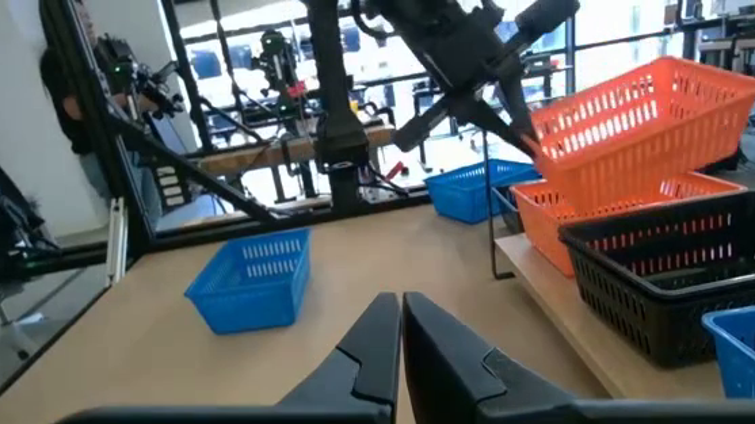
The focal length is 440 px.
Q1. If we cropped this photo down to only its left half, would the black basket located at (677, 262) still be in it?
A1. no

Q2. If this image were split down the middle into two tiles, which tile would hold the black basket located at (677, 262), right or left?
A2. right

